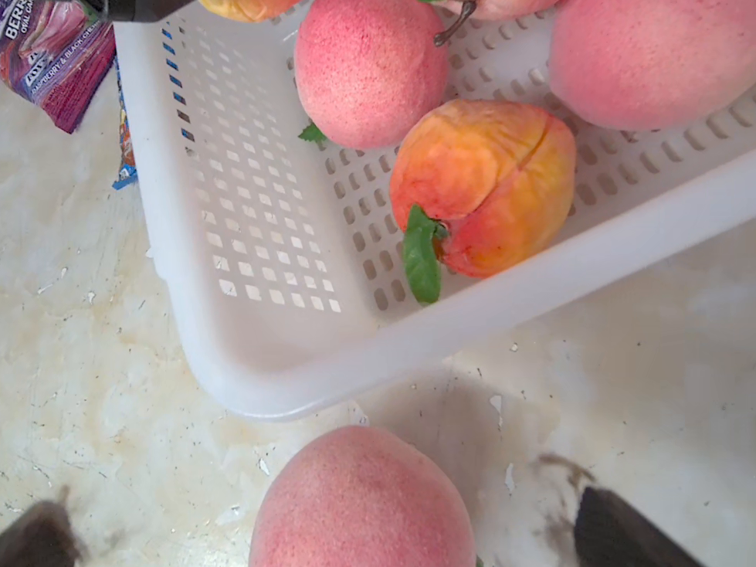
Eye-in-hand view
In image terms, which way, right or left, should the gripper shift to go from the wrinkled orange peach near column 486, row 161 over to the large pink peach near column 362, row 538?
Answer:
left
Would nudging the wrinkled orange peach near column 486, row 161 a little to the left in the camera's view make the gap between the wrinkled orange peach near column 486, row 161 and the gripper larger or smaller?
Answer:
smaller
